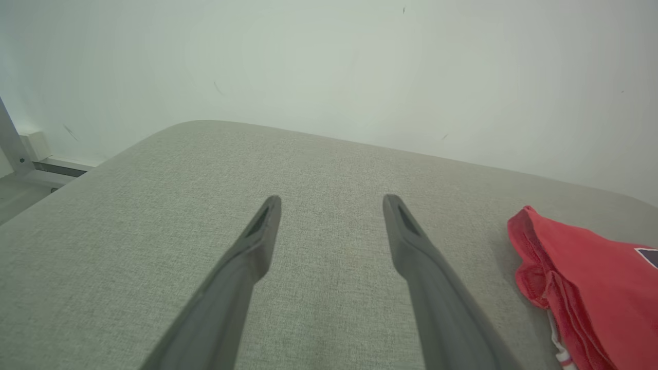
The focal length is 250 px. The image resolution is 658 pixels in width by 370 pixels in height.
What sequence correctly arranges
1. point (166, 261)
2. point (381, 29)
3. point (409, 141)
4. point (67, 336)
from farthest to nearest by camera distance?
point (409, 141)
point (381, 29)
point (166, 261)
point (67, 336)

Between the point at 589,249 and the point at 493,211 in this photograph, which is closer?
the point at 589,249

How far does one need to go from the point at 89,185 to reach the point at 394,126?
59.2 centimetres

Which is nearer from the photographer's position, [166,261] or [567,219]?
[166,261]

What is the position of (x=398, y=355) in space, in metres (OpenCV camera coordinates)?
(0.048, 0.113, 0.172)

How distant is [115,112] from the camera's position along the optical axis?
63.3 centimetres

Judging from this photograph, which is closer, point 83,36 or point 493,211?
point 493,211

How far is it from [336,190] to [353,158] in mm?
109

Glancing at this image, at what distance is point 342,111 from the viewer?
61.6cm

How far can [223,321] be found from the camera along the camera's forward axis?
62mm

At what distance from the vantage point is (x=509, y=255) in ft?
0.84

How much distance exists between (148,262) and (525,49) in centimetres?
76.6

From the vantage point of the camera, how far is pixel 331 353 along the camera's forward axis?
0.17 m

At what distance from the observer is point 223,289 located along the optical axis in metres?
0.07

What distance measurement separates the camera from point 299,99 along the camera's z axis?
60.5 centimetres

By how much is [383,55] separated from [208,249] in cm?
54.0

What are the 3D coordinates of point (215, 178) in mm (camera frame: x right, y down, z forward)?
(-139, -22, 301)

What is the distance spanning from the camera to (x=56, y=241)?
0.21 m

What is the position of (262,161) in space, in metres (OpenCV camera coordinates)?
(-0.094, -0.049, 0.345)

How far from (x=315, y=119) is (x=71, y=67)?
2.047ft

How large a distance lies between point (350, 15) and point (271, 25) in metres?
0.17

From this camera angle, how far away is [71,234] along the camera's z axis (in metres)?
0.21

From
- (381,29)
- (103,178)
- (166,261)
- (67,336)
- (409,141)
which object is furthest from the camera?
(409,141)
